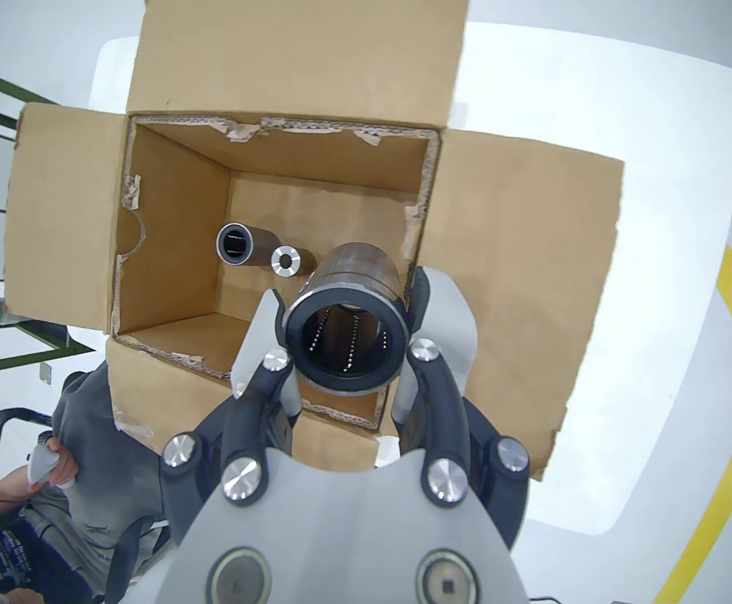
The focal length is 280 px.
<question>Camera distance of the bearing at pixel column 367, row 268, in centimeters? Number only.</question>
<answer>12.1</answer>
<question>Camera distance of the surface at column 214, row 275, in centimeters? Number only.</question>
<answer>41.0</answer>
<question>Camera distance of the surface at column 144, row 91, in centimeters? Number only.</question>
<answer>24.1</answer>
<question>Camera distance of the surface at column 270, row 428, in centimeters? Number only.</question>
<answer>7.6</answer>
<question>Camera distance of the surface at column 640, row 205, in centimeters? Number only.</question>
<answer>27.7</answer>
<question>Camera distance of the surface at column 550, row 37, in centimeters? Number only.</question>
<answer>28.8</answer>
